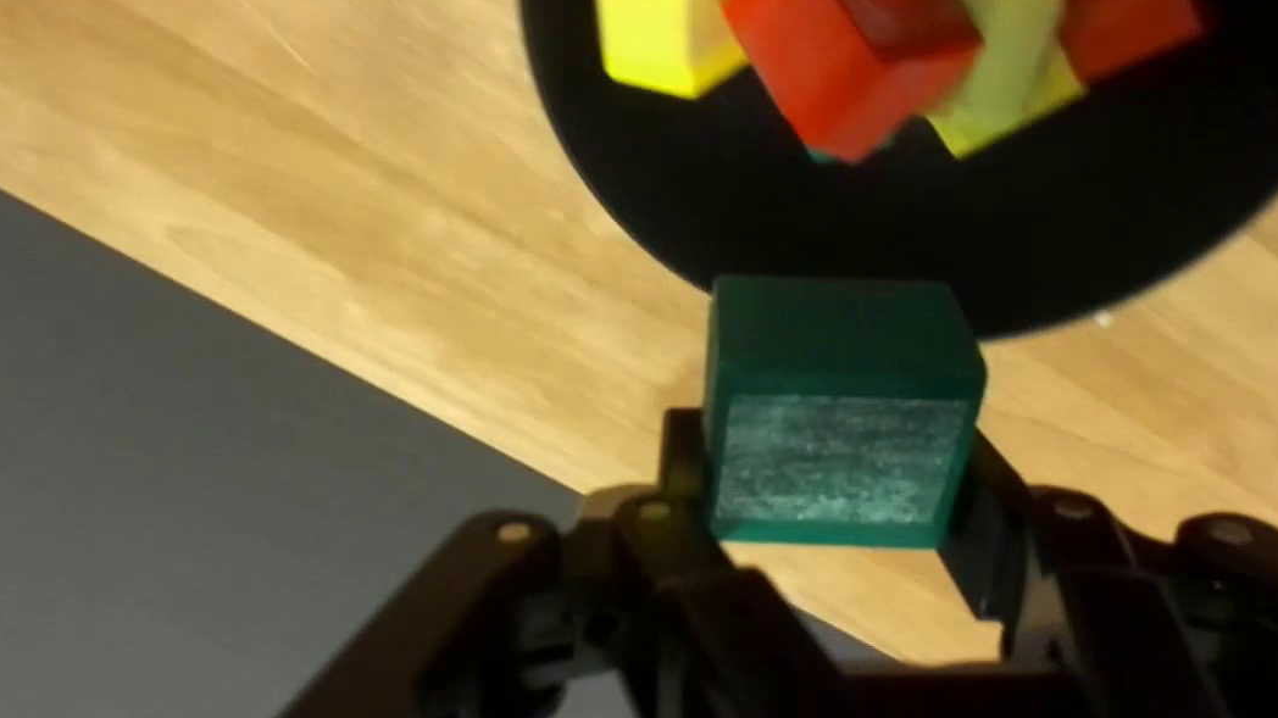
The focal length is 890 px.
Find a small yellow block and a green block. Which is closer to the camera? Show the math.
Small yellow block: pixel (668, 42), depth ~ 20.6 cm
Green block: pixel (848, 367), depth ~ 13.2 cm
Comparison: 13.2 < 20.6
Closer: green block
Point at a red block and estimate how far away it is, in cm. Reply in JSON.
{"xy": [848, 17], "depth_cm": 17.8}
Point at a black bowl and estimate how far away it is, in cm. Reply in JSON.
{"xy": [1054, 221], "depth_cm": 23.4}
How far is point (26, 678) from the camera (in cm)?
67.1
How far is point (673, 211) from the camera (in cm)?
23.3
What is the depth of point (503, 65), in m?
0.292
